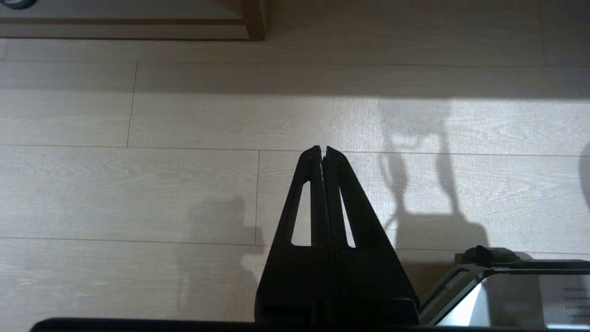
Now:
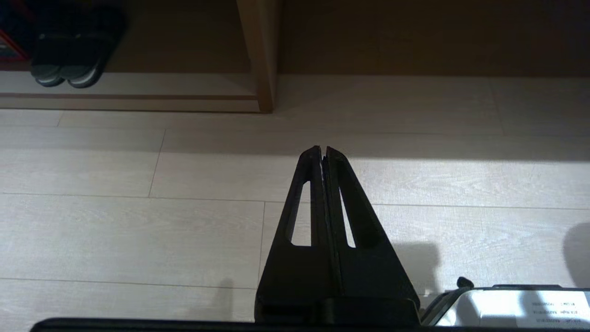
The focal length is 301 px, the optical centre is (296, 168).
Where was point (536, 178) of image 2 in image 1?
[574, 120]
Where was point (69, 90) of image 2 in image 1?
[5, 12]
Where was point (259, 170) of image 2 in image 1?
[251, 113]
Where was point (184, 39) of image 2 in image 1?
out of view
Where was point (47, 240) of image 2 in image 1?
[22, 197]
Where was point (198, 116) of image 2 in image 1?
[175, 45]
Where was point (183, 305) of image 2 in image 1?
[178, 262]
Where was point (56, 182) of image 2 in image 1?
[18, 130]
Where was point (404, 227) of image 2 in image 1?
[415, 178]
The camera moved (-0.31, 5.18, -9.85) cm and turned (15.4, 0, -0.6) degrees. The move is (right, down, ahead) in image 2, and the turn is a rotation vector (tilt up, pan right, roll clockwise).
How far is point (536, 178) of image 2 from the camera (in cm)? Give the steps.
In image 1: (574, 120)
Lens distortion: small
Corrected for the turn = (574, 120) rotated by (-15.4, 0, 0.6) degrees = (573, 204)
Shift in x = 573 - 536 = 37 px
Pixels from centre = 573 - 296 = 277 px
Depth = (focal length * move right - pixels from centre * move ahead) / shift = (301 * (-0.31) - 277 * (-9.85)) / 37 = (-93.31 - (-2728.45)) / 37 = 2635.14 / 37 = 71.2 cm
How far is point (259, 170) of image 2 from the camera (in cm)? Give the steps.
In image 1: (251, 113)
Lens distortion: small
Corrected for the turn = (251, 113) rotated by (-15.4, 0, 0.6) degrees = (252, 194)
Shift in y = 194 - 170 = 24 px
Pixels from centre = 194 - 168 = 26 px
Depth = (focal length * move down - pixels from centre * move ahead) / shift = (301 * 5.18 - 26 * (-9.85)) / 24 = (1559.18 - (-256.1)) / 24 = 1815.28 / 24 = 75.6 cm
